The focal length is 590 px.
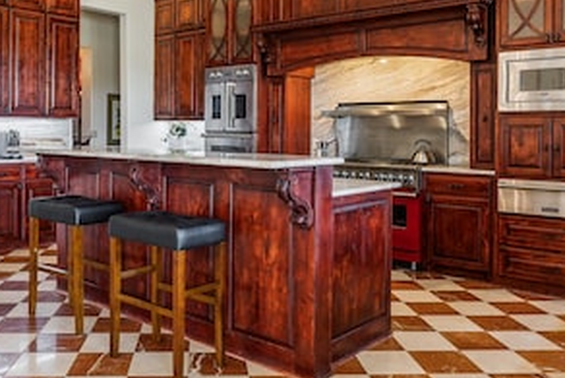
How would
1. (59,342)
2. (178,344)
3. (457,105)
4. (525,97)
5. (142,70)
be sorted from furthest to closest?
(142,70) → (457,105) → (525,97) → (59,342) → (178,344)

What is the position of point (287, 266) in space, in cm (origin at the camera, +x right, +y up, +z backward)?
(1, -37, -290)

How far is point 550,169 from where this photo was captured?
4473 mm

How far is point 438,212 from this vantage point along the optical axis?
5.02 metres

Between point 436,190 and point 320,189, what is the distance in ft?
8.02

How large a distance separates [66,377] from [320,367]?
120 centimetres

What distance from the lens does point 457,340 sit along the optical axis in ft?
11.5

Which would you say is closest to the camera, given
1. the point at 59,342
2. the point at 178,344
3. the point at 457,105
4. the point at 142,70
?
the point at 178,344

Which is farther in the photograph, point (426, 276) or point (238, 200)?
point (426, 276)

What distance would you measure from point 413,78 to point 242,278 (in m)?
3.43

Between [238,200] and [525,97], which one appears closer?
[238,200]

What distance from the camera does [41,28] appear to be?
5870 mm

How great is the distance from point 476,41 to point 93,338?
11.9 ft

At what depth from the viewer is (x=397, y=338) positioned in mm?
3491

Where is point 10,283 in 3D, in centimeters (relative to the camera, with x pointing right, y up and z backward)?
(-208, -72, -437)

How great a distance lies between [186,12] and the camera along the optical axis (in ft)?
23.4

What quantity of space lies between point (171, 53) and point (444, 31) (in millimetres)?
3641

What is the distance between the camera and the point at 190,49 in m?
7.15

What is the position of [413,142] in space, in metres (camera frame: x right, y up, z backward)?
(1.21, 0.45, -5.77)

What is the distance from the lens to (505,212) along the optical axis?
4661 millimetres

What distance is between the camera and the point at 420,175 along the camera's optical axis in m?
5.07

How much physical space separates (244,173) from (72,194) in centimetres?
164

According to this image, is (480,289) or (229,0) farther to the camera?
(229,0)
